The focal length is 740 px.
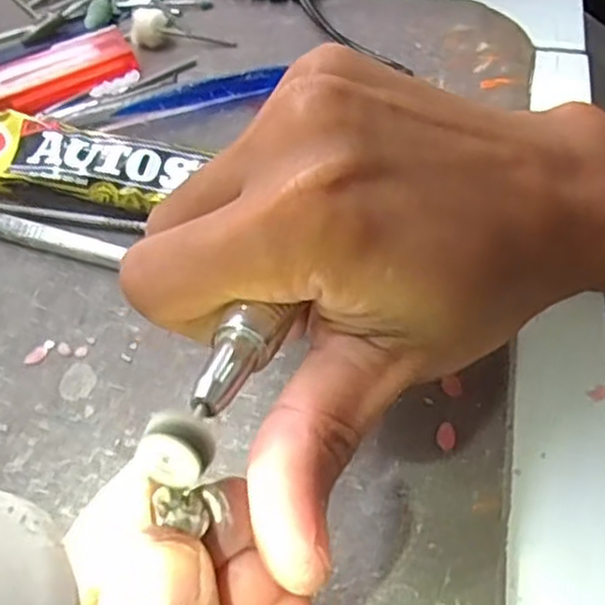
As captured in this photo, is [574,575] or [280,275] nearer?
[280,275]

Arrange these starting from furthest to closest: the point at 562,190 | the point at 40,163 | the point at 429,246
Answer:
the point at 40,163 → the point at 562,190 → the point at 429,246

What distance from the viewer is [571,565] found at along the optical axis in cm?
18.8

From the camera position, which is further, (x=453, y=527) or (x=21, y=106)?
(x=21, y=106)

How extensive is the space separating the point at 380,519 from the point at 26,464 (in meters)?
0.10

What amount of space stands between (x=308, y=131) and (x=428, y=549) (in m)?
0.11

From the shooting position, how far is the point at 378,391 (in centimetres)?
15.8

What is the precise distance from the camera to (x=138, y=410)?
0.22 metres

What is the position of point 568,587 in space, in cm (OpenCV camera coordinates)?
(6.6, 7.0, 18.5)

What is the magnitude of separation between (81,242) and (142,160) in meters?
0.03

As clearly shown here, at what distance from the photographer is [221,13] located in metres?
0.33

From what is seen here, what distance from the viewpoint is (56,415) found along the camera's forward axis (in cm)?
22.4

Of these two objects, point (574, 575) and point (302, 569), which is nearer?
point (302, 569)

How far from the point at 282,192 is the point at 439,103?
0.186 ft

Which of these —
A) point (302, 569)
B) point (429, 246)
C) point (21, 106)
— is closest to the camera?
point (302, 569)

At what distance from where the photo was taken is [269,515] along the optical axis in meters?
0.14

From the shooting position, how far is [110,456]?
0.21 metres

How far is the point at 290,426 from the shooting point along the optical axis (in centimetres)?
14.3

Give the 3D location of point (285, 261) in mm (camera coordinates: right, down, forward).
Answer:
(-3, -9, 150)

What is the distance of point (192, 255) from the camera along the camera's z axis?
6.20 inches

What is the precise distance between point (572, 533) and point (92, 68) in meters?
0.24

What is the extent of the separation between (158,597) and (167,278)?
6.2cm

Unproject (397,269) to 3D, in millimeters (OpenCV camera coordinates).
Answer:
(20, -7, 152)
